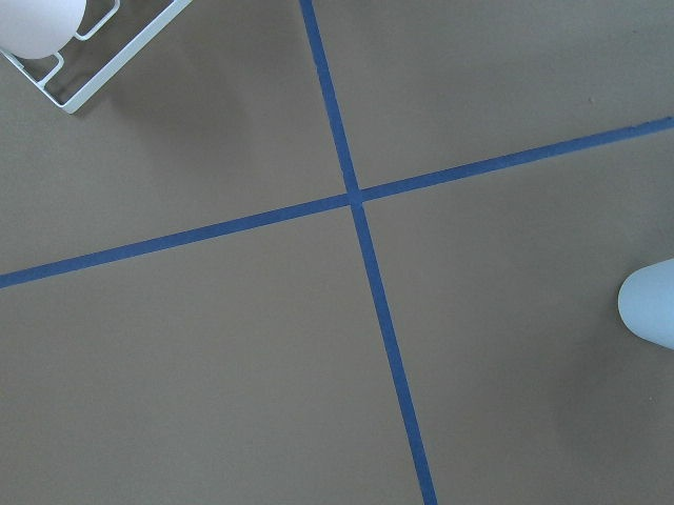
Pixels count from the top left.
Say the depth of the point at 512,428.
37.6 cm

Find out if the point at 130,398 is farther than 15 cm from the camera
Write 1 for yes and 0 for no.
1

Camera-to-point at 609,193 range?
39.0 cm

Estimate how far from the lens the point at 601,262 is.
38.6 cm

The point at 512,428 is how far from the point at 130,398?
29.3 cm

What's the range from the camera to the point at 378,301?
38.1 cm

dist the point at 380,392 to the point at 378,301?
7.0 cm

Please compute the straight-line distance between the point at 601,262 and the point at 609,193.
5.6 cm

